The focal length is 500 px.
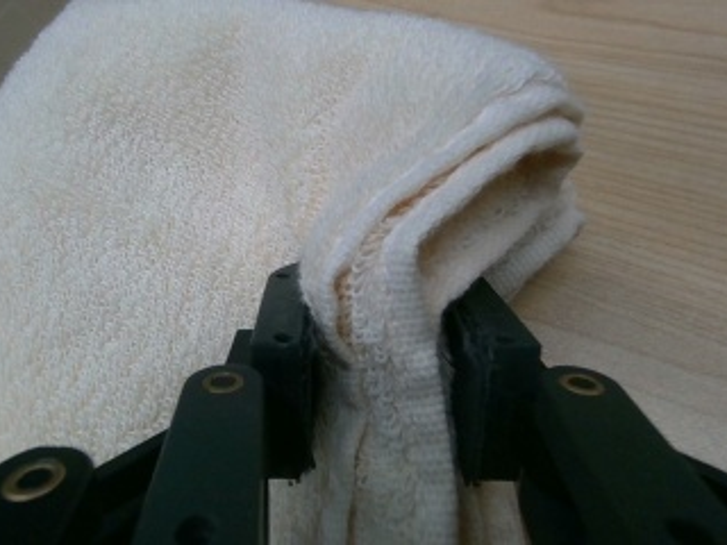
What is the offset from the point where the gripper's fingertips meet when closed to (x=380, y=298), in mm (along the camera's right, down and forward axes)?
(2, -2, -36)

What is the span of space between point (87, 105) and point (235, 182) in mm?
43

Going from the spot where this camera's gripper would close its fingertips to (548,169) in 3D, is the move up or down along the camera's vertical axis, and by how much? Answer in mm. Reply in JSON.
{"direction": "up", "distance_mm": 25}

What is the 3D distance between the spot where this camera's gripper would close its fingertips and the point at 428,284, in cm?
3.3

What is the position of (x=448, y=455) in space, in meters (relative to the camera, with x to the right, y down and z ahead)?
(0.013, 0.029, 0.080)

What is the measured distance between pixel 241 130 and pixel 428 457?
7.8cm

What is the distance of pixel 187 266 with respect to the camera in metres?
0.104

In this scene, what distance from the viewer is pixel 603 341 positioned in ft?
0.367

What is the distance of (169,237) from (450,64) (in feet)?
0.223

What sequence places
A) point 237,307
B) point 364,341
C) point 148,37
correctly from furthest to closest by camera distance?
point 148,37 → point 237,307 → point 364,341

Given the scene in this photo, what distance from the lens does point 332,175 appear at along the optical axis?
9.3cm

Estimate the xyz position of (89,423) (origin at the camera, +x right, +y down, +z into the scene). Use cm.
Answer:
(-5.4, 3.0, 9.3)

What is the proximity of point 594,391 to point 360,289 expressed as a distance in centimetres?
3.6

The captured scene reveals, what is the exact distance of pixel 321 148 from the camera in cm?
9.6

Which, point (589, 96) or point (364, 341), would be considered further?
point (589, 96)

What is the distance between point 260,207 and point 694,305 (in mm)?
95

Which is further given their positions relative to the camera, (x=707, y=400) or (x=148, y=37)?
(x=148, y=37)

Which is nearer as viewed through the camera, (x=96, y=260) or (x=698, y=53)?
(x=96, y=260)

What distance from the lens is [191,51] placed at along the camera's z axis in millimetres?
112

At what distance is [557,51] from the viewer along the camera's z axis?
149 mm

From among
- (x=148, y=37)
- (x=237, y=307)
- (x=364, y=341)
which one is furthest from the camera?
(x=148, y=37)

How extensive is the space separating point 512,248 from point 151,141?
0.275 ft

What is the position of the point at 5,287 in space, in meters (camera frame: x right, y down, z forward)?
(-0.077, 0.003, 0.101)

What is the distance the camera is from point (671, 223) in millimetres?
119

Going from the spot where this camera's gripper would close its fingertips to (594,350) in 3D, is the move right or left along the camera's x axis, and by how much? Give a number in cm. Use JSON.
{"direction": "right", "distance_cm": 5.0}

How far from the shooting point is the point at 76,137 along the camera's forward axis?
109mm

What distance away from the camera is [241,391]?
0.217 ft
